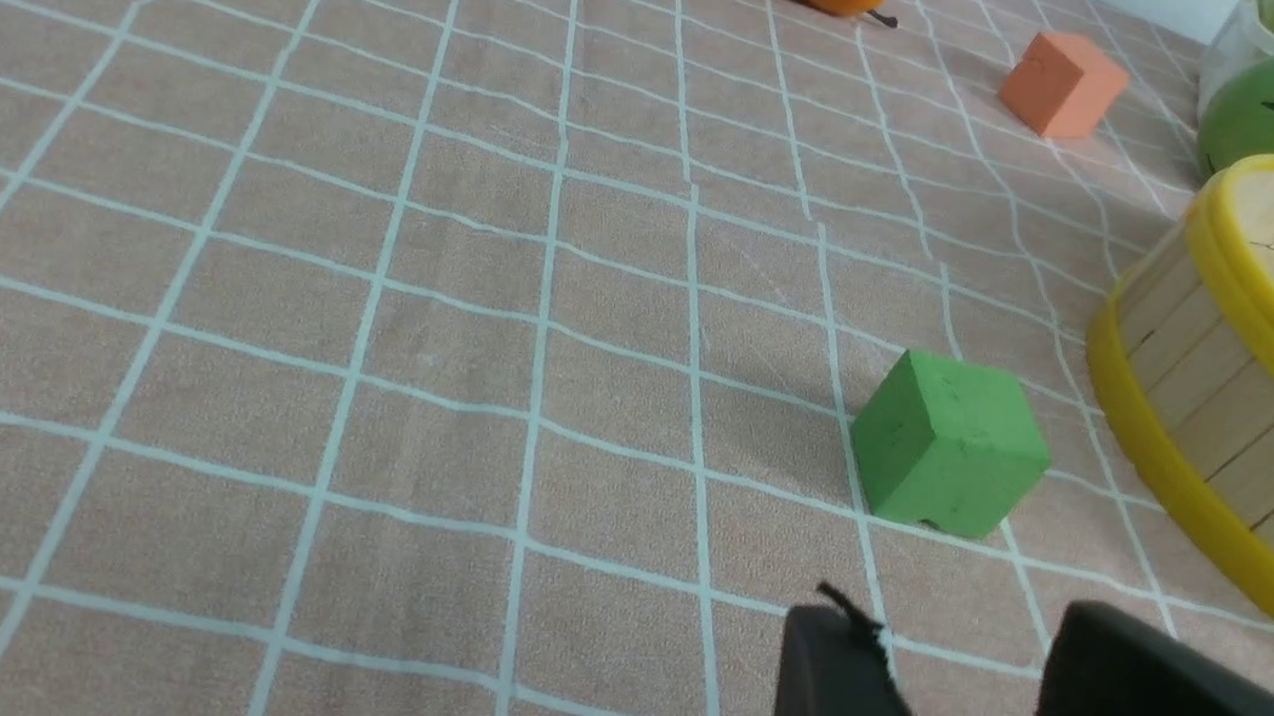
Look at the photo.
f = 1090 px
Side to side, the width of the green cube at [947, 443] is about 2.1 inches.
